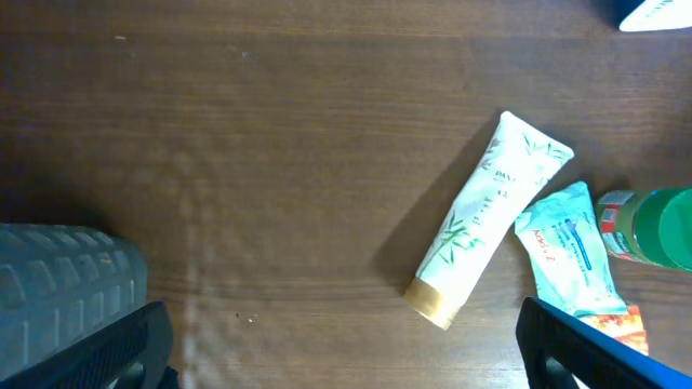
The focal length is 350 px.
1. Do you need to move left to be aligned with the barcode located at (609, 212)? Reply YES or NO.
NO
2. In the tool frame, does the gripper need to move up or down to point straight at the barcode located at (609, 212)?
For pointing at the barcode located at (609, 212), the required vertical shift in the gripper's own frame is down.
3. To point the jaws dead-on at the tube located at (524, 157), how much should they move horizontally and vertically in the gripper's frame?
To line the gripper up with the tube located at (524, 157) in its own frame, it should move 16.8 cm right and 4.1 cm down.
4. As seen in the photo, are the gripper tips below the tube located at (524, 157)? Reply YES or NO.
YES.
